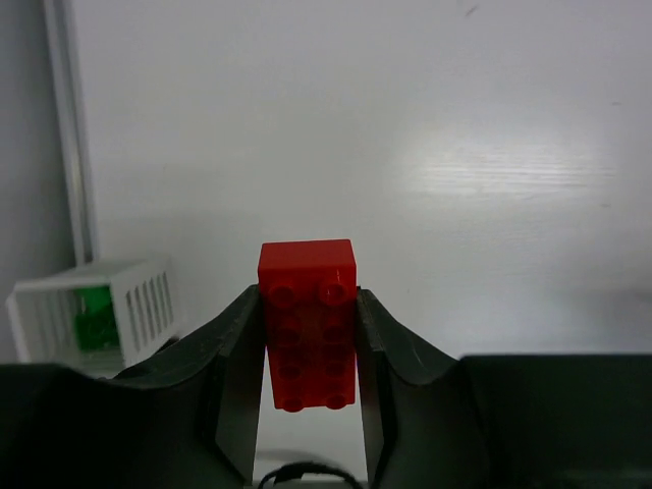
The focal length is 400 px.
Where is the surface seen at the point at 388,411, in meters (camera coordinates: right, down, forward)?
(0.010, 0.029, 0.070)

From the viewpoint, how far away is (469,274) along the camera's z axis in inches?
15.19

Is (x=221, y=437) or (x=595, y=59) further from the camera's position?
(x=595, y=59)

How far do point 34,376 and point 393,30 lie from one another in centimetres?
38.6

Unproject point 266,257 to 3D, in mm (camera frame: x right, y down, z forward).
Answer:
(-22, 4, 138)

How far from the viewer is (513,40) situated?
0.352 metres

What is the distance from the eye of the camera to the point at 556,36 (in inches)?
13.79

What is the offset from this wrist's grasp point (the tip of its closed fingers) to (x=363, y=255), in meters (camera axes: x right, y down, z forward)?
(0.039, -0.009, 0.236)

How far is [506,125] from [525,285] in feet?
0.502

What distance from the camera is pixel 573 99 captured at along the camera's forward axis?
35.9 cm

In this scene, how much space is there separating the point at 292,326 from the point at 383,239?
0.845 ft

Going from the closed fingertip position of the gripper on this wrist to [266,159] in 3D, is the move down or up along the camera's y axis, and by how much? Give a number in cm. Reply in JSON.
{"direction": "up", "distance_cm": 9.8}

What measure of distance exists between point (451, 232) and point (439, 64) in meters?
0.153

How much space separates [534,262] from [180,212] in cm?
34.3

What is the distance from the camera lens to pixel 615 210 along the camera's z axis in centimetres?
37.3

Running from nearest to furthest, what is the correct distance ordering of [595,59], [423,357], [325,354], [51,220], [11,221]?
[423,357]
[325,354]
[595,59]
[11,221]
[51,220]

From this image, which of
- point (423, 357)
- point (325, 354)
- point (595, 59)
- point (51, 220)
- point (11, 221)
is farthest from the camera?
point (51, 220)

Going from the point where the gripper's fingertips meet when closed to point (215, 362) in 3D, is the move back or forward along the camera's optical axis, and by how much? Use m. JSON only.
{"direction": "back", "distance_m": 0.069}

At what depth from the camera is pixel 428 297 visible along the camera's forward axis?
1.280 ft

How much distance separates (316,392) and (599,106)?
374mm

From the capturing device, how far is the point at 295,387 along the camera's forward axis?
0.484ft

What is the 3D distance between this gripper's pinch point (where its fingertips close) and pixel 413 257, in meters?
0.251

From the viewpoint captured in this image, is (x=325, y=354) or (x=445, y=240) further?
(x=445, y=240)

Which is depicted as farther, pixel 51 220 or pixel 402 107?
pixel 51 220

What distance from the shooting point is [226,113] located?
0.367m

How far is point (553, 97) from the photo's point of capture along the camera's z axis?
0.359 meters

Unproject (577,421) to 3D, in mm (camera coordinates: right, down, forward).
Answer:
(19, 14, 31)
